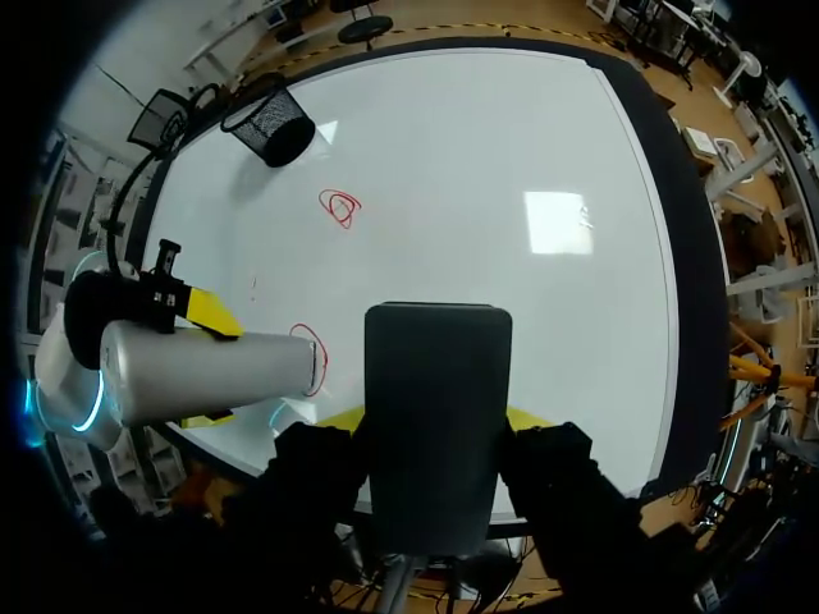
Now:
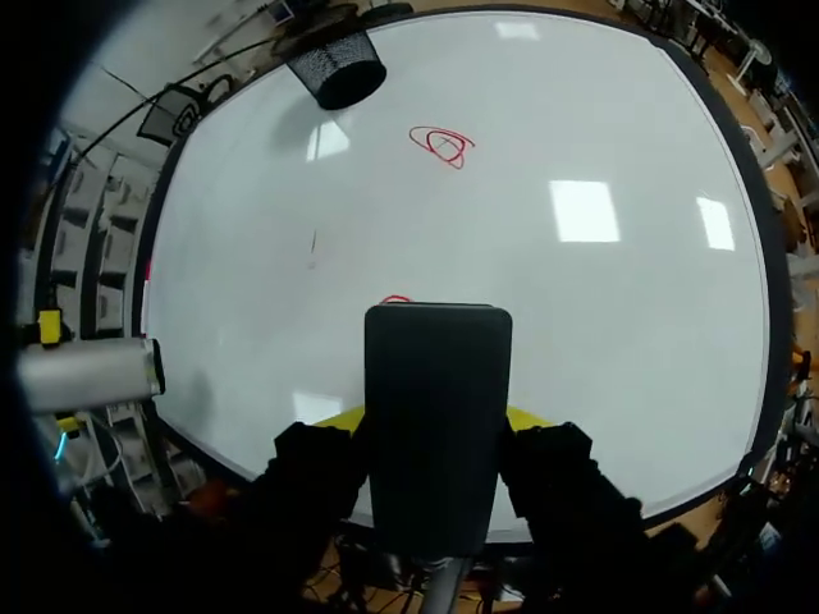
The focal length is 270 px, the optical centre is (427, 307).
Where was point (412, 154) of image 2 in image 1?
[318, 215]
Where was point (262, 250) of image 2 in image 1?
[223, 283]
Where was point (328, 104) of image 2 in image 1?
[269, 163]
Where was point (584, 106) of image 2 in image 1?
[468, 154]
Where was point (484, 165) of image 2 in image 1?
[365, 225]
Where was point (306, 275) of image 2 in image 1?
[250, 306]
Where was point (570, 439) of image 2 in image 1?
on the gripper
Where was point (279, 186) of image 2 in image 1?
[234, 233]
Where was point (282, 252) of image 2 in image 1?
[235, 287]
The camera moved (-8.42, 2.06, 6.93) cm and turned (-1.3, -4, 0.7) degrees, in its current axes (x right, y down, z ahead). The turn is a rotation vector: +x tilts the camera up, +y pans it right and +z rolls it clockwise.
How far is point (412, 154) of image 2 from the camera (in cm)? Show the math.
Match in image 1: (318, 215)
Lens distortion: too large to triangulate
Estimated depth ≈ 18.6 cm
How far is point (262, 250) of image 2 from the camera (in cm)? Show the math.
Match in image 1: (223, 283)
Lens distortion: too large to triangulate
Estimated depth ≈ 21.2 cm
